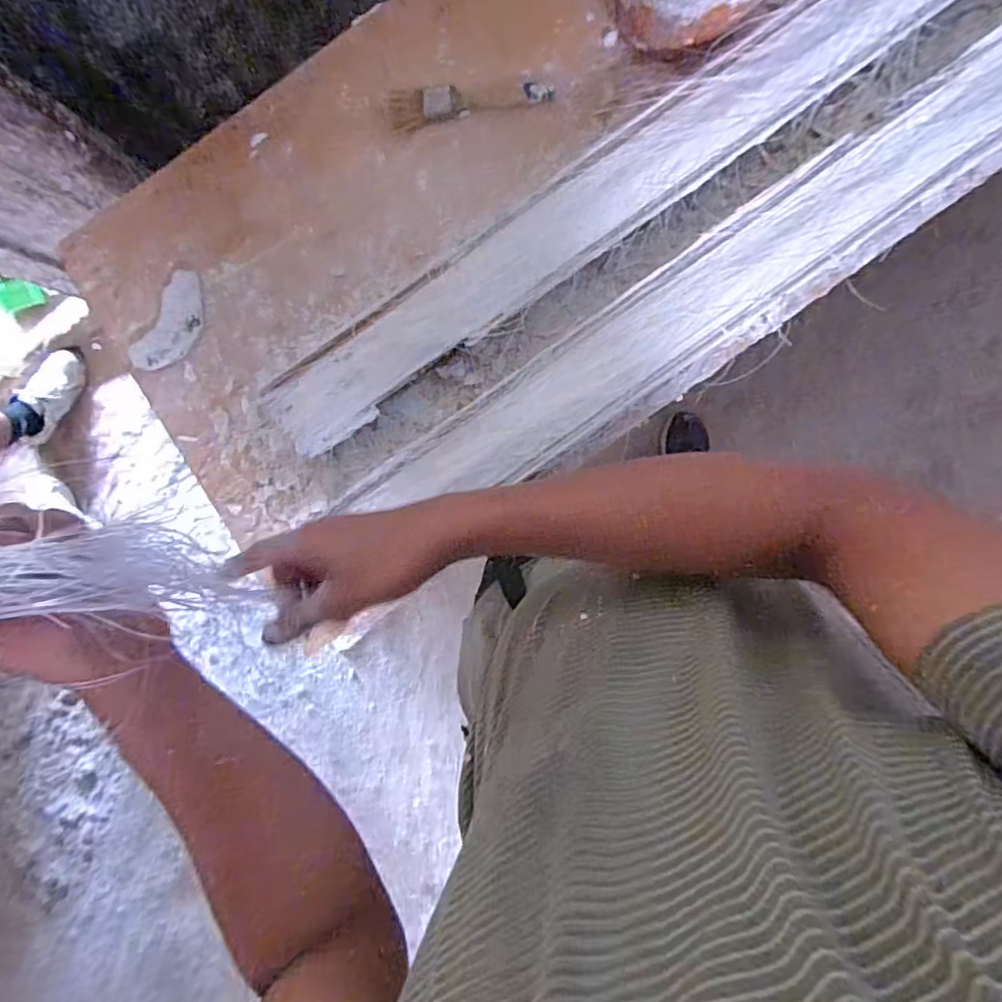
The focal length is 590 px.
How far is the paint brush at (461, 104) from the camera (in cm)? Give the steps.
Edge pixels: (388, 117), (551, 84)
True size parallel to the image plane ≈ 19.8 cm
Apparent size = √((551 − 388)² + (117 − 84)²) = 166 px
Distance = focal length × true size / apparent size = 590 × 19.8 / 166 = 70.4 cm
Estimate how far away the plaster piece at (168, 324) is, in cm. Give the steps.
Edge pixels: (197, 273), (140, 371)
True size parallel to the image plane ≈ 13.7 cm
Apparent size = √((197 − 140)² + (371 − 273)²) = 113 px
Distance = focal length × true size / apparent size = 590 × 13.7 / 113 = 71.5 cm
